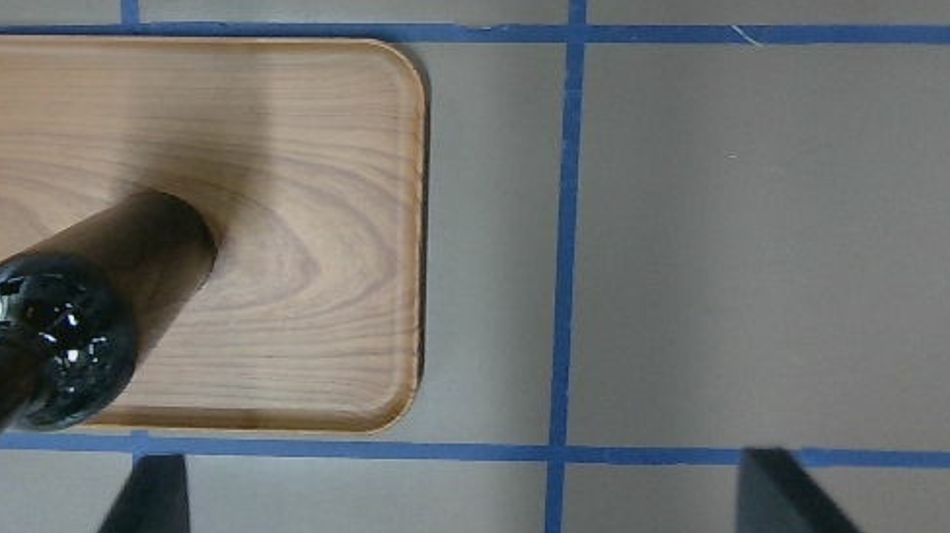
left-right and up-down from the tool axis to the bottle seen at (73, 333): left 13.2cm, down 3.1cm
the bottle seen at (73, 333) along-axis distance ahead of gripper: 17.6cm
